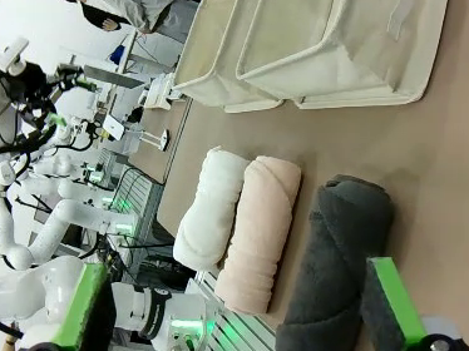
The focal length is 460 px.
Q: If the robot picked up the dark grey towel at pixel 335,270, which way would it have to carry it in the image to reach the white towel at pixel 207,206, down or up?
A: Up.
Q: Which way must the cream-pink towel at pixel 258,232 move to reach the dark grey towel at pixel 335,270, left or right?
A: Right.
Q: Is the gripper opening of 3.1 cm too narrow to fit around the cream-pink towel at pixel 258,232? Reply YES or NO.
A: YES.
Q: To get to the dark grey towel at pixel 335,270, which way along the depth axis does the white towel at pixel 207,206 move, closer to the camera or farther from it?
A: Closer.
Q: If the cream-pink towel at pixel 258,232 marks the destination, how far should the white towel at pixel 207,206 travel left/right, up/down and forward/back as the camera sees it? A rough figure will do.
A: Right: 8 cm, down: 2 cm and back: 16 cm.
